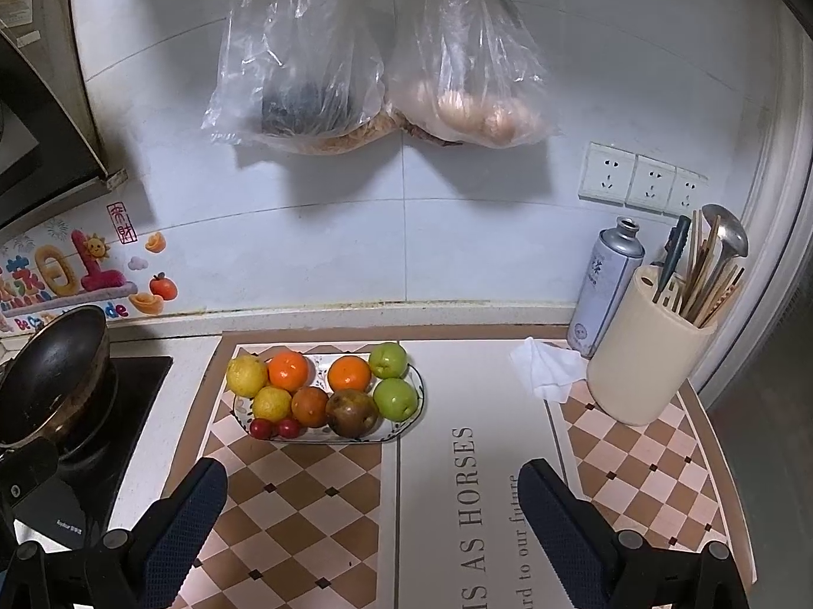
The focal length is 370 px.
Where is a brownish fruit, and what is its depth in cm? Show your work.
Position in the image: (351, 412)
Edges: (339, 389), (362, 436)
Span in pixels = √((362 - 339)² + (436 - 389)²) = 52 px
True span ≈ 6.6 cm
Distance = focal length × true span / span in pixels = 370 × 6.6 / 52 = 47.0 cm
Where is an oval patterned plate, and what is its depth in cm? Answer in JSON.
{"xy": [391, 429], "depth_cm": 48.1}
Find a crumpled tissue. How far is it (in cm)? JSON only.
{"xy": [548, 365], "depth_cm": 53.7}
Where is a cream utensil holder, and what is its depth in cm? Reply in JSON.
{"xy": [648, 365], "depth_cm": 38.6}
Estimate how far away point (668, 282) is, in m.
0.36
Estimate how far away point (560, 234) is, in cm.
49.5
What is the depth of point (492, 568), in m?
0.35
